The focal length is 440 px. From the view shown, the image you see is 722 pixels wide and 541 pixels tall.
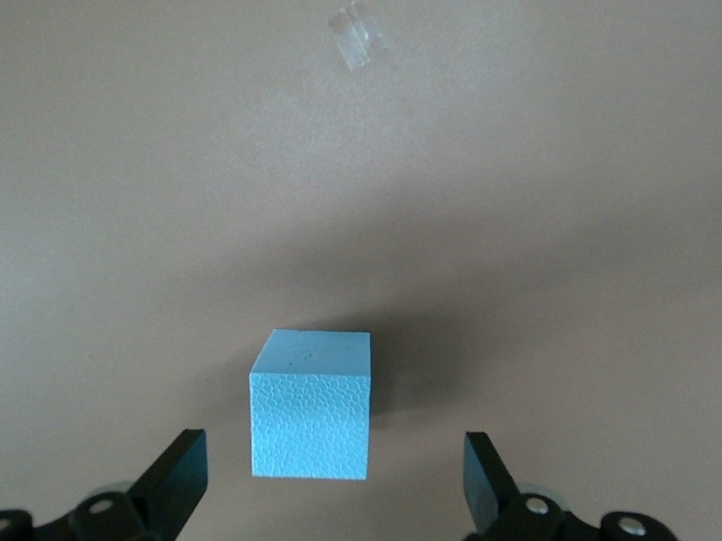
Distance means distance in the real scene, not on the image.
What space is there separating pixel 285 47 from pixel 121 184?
4.81 inches

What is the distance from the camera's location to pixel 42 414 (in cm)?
28.7

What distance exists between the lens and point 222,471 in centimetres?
29.8

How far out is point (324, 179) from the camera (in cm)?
25.1

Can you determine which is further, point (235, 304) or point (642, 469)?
point (642, 469)

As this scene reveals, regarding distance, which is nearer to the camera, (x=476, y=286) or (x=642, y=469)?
(x=476, y=286)

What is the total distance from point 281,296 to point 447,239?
4.18 inches

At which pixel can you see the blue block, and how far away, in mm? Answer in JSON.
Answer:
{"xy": [311, 419], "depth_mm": 220}

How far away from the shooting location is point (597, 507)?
30.6 cm

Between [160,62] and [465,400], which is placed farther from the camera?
[465,400]

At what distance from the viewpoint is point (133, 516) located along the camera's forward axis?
0.099 metres

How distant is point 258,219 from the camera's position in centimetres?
25.7

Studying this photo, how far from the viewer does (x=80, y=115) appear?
24.2 cm

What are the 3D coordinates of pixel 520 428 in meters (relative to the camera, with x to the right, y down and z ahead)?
(0.104, 0.103, 0.290)

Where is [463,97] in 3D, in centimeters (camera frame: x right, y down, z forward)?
(5.4, -9.8, 24.1)

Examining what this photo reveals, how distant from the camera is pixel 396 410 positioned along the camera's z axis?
0.287 meters

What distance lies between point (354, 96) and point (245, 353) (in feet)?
0.552
